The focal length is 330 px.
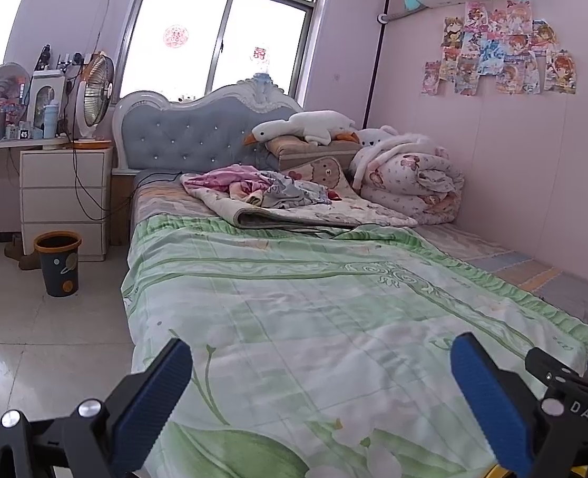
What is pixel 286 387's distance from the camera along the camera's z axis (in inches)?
14.24

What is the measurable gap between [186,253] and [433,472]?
649mm

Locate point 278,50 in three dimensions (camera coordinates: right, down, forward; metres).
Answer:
(-0.158, -1.584, 2.395)

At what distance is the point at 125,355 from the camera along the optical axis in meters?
1.081

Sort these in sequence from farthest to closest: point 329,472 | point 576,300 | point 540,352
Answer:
point 576,300 > point 329,472 > point 540,352

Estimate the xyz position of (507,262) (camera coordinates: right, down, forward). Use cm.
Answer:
(96.3, 10.2, 123.9)

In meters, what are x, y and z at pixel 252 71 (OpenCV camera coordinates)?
(-0.360, -1.356, 2.369)

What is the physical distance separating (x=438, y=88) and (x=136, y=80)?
87.56 inches

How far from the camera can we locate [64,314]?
1.205m

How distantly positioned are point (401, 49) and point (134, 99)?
7.066 feet

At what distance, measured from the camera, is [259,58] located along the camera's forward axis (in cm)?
235.4

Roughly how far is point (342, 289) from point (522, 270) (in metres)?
0.988

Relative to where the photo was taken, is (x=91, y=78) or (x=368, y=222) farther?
(x=91, y=78)

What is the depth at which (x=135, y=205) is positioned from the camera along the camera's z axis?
4.441ft

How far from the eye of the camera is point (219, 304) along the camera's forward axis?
0.528 meters

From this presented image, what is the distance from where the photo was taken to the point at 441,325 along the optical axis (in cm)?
58.4

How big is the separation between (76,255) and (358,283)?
140.9 centimetres

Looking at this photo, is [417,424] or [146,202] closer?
[417,424]

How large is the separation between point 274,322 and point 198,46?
236.6cm

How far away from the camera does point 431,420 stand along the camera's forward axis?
329 millimetres

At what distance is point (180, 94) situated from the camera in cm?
217.4

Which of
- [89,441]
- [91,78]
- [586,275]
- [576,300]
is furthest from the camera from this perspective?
[91,78]

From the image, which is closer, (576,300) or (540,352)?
(540,352)
